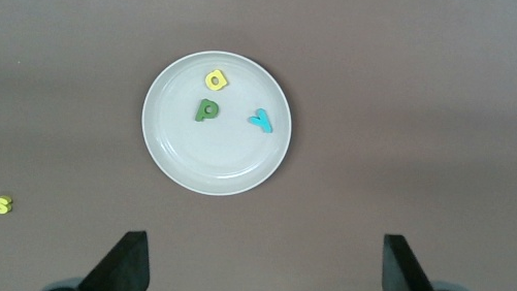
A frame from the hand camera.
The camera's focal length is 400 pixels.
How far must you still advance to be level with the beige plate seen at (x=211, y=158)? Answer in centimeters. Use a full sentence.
The forward distance from the fingertips along the gripper's pointing direction to the beige plate seen at (x=211, y=158) is 39.2 cm.
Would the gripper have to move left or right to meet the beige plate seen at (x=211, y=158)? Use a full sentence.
To grasp the beige plate seen at (x=211, y=158), the jaws have to slide left.
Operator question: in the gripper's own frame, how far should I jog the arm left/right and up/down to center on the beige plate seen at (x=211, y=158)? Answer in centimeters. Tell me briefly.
Go 10.4 cm to the left and 7.1 cm down.
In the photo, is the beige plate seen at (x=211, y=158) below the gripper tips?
No.
